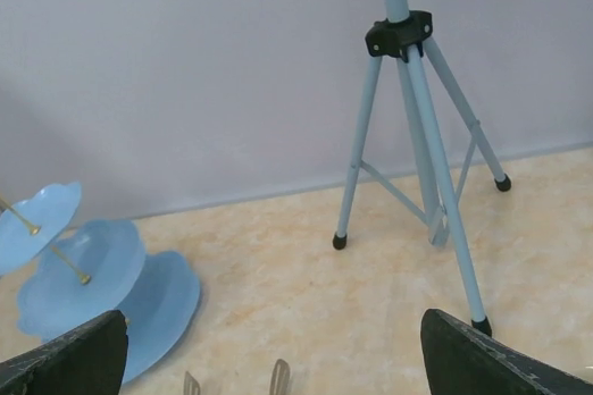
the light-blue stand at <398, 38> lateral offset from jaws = Right: 10.4 centimeters.
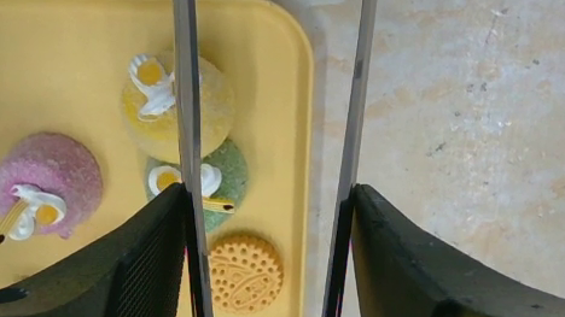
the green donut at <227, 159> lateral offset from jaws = Left: 2.2 centimeters.
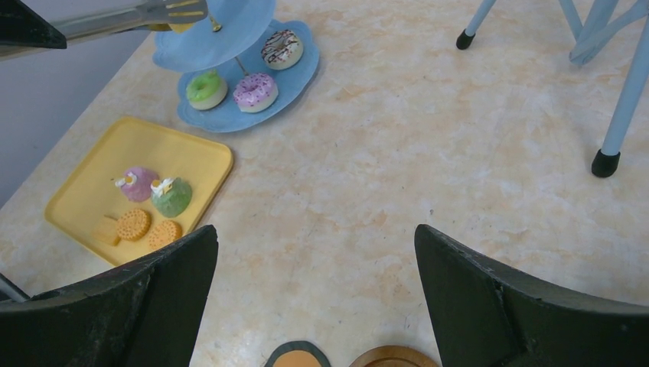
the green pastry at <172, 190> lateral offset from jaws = Left: 20.5 centimeters.
